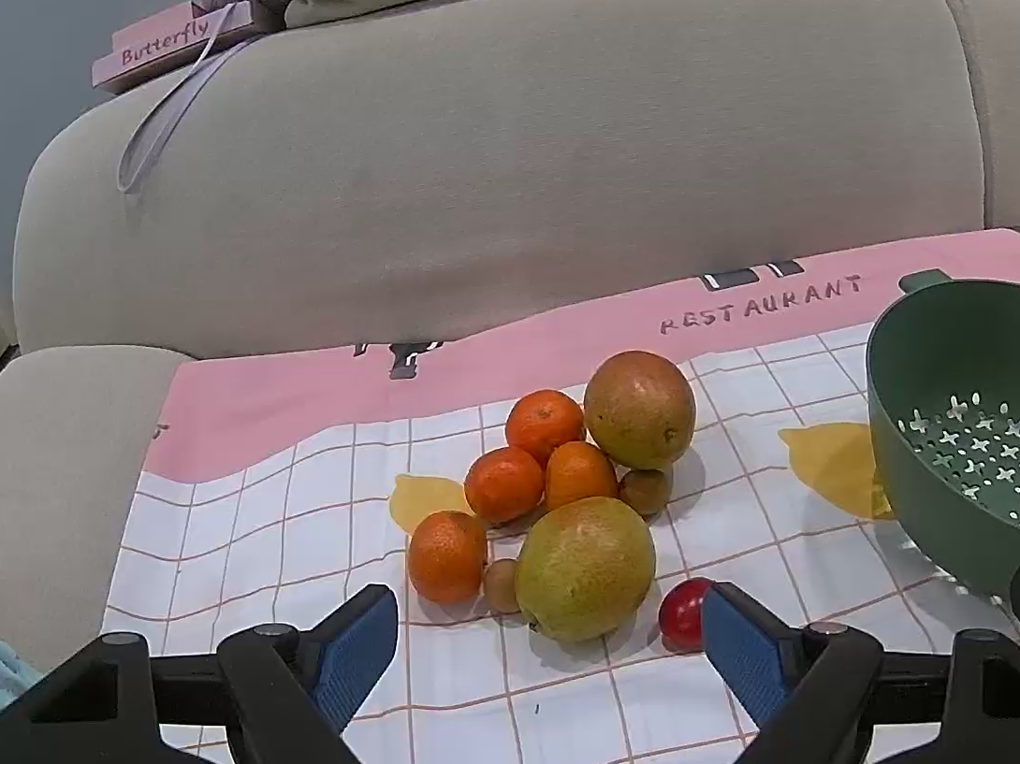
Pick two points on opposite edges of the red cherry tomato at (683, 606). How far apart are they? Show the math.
Actual span ≈ 3.4 cm
Endpoints: (677, 652), (688, 580)
Span in the image = √((688 − 677)² + (652 − 580)²) = 73 px
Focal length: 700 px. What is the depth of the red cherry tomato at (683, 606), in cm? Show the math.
Depth = focal length × actual span / span in the image = 700 × 3.4 / 73 = 32.6 cm
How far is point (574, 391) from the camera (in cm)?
46.9
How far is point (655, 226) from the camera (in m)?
0.549
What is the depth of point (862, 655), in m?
0.091
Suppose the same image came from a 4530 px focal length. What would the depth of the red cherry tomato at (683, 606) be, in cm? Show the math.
Depth = focal length × actual span / span in the image = 4530 × 3.4 / 73 = 211.0 cm
